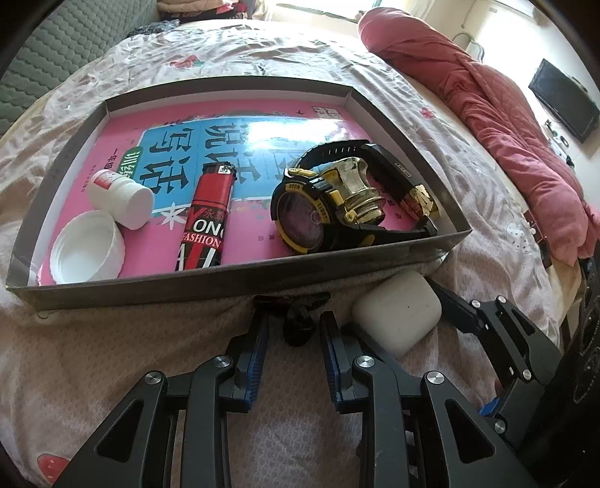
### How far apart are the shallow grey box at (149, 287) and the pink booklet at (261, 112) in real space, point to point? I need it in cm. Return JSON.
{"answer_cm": 20.0}

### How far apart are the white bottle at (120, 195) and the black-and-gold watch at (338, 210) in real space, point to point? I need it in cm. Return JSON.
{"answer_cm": 11.4}

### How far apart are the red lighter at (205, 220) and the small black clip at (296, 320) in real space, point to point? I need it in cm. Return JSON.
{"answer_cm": 6.9}

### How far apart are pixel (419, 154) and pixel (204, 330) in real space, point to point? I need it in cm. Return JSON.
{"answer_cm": 20.4}

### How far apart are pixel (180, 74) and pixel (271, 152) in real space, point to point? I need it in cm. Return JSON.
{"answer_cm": 28.8}

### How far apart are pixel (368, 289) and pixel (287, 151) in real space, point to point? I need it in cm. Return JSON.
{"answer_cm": 12.2}

